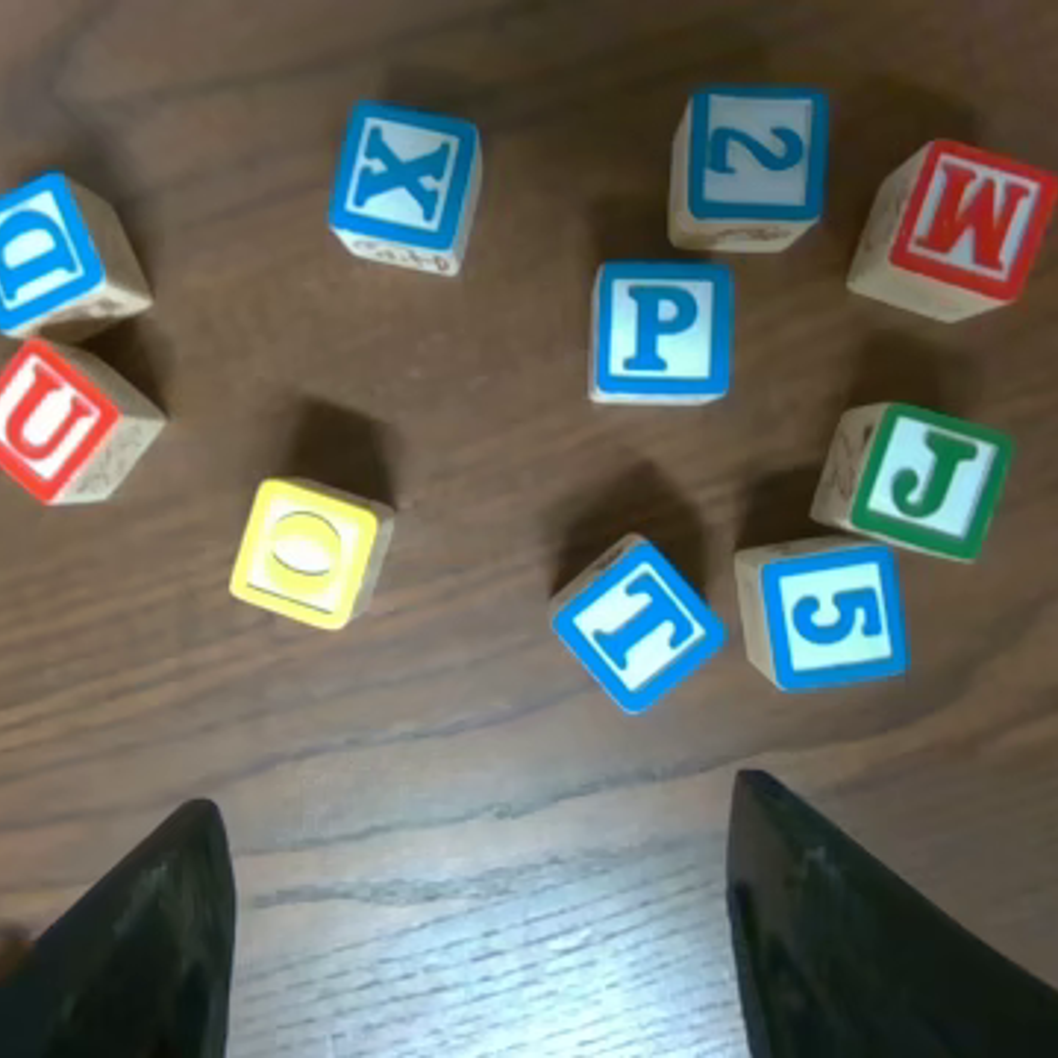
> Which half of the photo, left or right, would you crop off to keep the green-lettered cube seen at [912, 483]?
Left
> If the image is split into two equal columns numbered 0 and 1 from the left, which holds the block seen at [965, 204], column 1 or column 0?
Column 1
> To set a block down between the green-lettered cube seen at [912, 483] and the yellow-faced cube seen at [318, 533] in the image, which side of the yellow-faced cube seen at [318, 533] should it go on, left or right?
Right
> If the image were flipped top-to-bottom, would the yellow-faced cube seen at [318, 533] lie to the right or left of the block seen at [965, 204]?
Left
